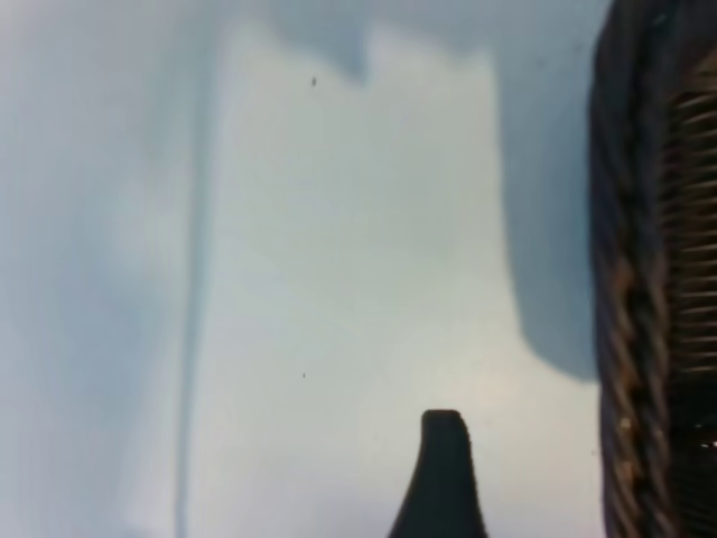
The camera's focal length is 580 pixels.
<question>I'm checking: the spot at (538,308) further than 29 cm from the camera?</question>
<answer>no</answer>
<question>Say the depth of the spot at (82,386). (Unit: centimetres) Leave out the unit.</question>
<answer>22</answer>
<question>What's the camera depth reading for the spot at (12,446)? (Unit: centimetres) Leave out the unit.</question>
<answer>23</answer>
